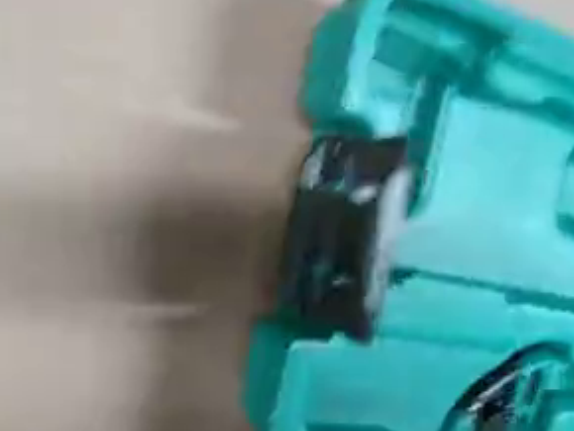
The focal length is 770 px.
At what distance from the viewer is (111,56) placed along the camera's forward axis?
0.190 metres

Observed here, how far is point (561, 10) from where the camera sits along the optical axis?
0.814ft

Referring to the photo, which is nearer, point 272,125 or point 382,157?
point 382,157

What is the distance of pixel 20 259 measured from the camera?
18.5cm

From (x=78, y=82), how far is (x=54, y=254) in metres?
0.041

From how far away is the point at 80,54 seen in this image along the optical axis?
187 millimetres

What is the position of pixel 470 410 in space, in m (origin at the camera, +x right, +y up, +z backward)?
(0.054, -0.058, -0.220)

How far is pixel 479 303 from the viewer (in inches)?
8.48

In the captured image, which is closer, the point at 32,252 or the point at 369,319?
the point at 369,319

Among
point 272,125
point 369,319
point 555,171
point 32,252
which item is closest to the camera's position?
point 369,319

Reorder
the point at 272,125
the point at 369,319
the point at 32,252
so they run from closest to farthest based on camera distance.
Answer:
the point at 369,319 < the point at 32,252 < the point at 272,125

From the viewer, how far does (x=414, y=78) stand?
0.695ft

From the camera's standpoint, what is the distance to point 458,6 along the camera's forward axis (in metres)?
0.192

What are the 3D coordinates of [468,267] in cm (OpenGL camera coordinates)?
(5.3, -1.5, -22.1)

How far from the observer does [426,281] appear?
8.05 inches

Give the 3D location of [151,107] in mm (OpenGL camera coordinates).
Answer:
(-33, 26, -196)

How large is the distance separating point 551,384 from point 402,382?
0.203 ft

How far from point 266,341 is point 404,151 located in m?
0.066

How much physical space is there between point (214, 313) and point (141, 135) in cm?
5.0

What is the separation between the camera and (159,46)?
0.640ft

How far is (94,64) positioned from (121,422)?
89mm

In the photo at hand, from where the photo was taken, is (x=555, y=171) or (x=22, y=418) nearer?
(x=22, y=418)

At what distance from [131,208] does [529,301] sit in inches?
4.71
